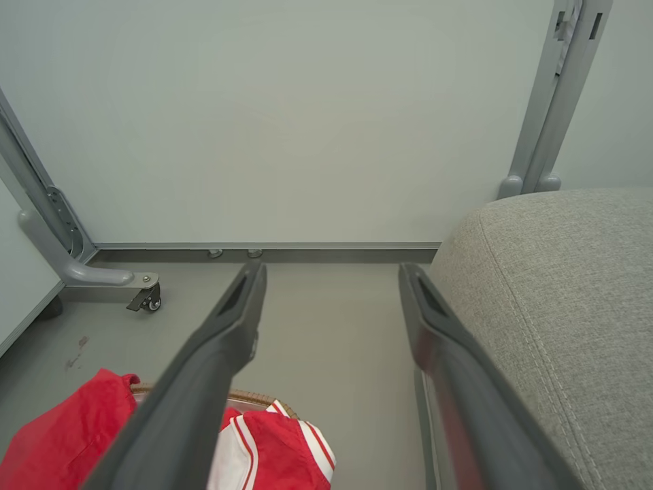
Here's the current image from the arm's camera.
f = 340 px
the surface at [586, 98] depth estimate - 543 millimeters
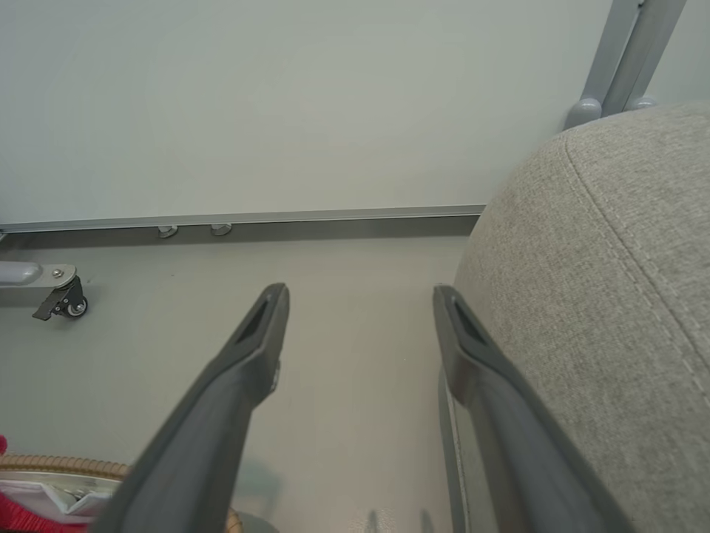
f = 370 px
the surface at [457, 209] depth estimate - 576 millimeters
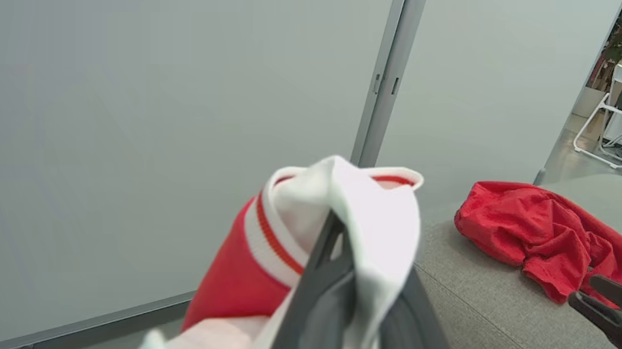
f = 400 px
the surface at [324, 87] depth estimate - 702 millimeters
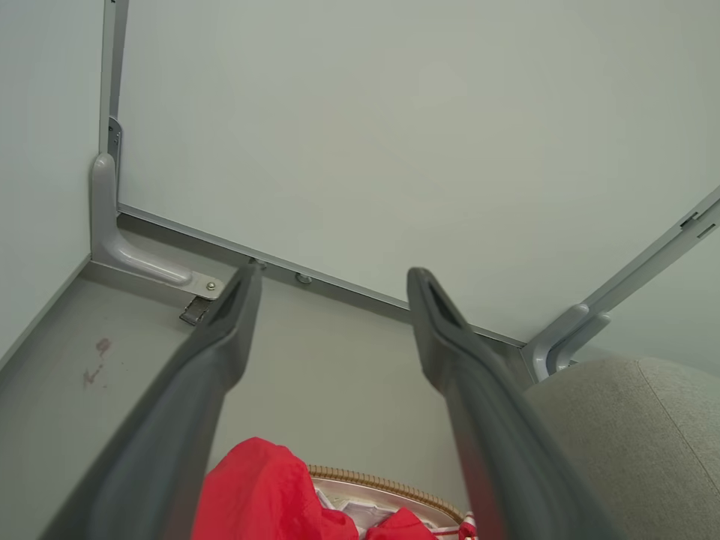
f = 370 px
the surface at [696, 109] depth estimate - 557 millimeters
